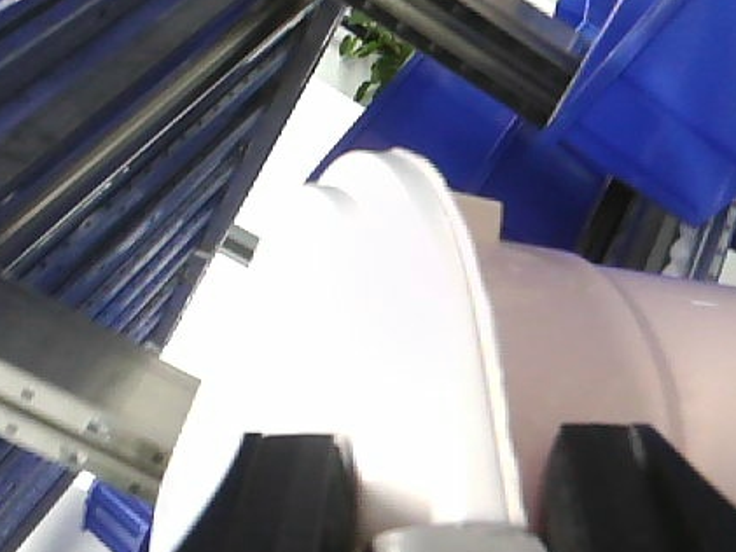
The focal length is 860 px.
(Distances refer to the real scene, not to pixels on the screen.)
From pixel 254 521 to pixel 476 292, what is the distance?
0.04 meters

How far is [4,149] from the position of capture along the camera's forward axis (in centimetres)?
57.5

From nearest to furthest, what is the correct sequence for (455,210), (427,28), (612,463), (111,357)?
1. (612,463)
2. (455,210)
3. (111,357)
4. (427,28)

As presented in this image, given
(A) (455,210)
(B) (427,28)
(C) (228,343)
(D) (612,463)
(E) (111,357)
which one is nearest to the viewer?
(D) (612,463)

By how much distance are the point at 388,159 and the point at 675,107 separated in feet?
1.86

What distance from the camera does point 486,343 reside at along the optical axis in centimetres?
11.5

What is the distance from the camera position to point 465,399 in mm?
114

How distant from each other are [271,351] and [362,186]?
0.135ft

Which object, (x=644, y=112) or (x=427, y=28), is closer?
(x=644, y=112)

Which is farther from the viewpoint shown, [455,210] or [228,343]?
[228,343]

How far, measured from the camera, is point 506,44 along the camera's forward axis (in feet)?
3.18

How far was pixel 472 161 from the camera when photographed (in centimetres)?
121.8

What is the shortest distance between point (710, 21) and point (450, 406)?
22.39 inches

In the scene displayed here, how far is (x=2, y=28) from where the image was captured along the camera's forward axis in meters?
0.58

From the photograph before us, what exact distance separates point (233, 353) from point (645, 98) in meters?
0.55

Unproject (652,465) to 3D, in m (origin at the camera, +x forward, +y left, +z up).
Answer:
(0.098, -0.033, -0.022)

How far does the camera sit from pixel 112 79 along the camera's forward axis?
66.2cm

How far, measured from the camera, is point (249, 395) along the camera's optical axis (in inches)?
7.12

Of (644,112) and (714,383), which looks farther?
(644,112)

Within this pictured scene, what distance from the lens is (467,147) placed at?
120.3cm

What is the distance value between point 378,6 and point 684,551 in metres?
0.95

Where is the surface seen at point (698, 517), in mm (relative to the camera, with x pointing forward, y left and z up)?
(87, -34, -25)

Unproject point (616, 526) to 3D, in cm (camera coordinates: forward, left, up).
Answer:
(9.1, -2.6, -2.7)
